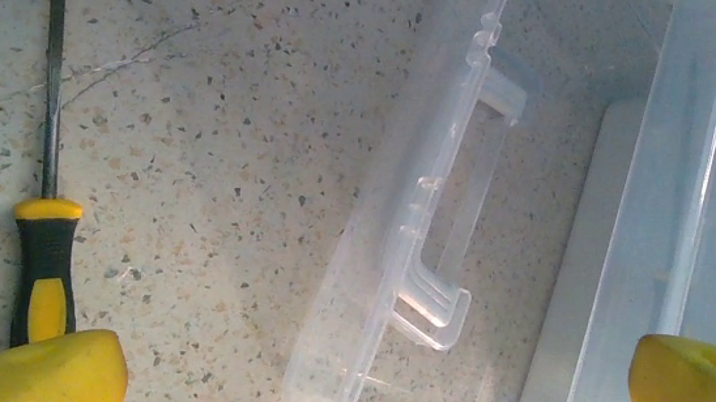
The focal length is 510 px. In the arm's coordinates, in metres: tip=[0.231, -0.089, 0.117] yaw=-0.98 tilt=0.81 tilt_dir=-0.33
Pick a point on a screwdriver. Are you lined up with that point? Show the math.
Screwdriver: pixel (47, 219)
Spot straight below the gripper: (178, 268)
Gap right in the image: about -0.041 m
Gap up in the image: about 0.020 m
Image right, in the arm's axes = (cos(yaw), sin(yaw)) = (cos(-0.98), sin(-0.98)) = (0.557, -0.830)
Image up, in the arm's axes = (-sin(yaw), cos(yaw)) = (0.830, 0.557)
Move = gap right * image right + gap up * image up = -0.041 * (0.557, -0.830) + 0.020 * (0.830, 0.557) = (-0.006, 0.045) m
Target = tip + move = (0.231, -0.089) + (-0.006, 0.045) = (0.225, -0.044) m
Length of the move = sqrt((-0.006)^2 + 0.045^2) = 0.045 m
Lined up (within 0.02 m)? 0.045 >= 0.02, so no
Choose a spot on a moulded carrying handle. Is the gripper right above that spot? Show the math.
Moulded carrying handle: pixel (439, 302)
Spot straight below the gripper: (178, 268)
Gap right in the image: about 0.116 m
Gap up in the image: about -0.028 m
Image right, in the arm's axes = (cos(yaw), sin(yaw)) = (cos(-0.98), sin(-0.98)) = (0.557, -0.830)
Image up, in the arm's axes = (-sin(yaw), cos(yaw)) = (0.830, 0.557)
Move = gap right * image right + gap up * image up = 0.116 * (0.557, -0.830) + (-0.028) * (0.830, 0.557) = (0.041, -0.112) m
Target = tip + move = (0.231, -0.089) + (0.041, -0.112) = (0.272, -0.201) m
Length of the move = sqrt(0.041^2 + (-0.112)^2) = 0.119 m
Lined up (within 0.02 m)? 0.119 >= 0.02, so no
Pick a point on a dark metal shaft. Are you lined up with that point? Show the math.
Dark metal shaft: pixel (47, 141)
Spot straight below the gripper: (178, 268)
Gap right in the image: about -0.040 m
Gap up in the image: about 0.043 m
Image right, in the arm's axes = (cos(yaw), sin(yaw)) = (cos(-0.98), sin(-0.98)) = (0.557, -0.830)
Image up, in the arm's axes = (-sin(yaw), cos(yaw)) = (0.830, 0.557)
Move = gap right * image right + gap up * image up = -0.040 * (0.557, -0.830) + 0.043 * (0.830, 0.557) = (0.013, 0.057) m
Target = tip + move = (0.231, -0.089) + (0.013, 0.057) = (0.244, -0.032) m
Length of the move = sqrt(0.013^2 + 0.057^2) = 0.058 m
Lined up (within 0.02 m)? 0.058 >= 0.02, so no
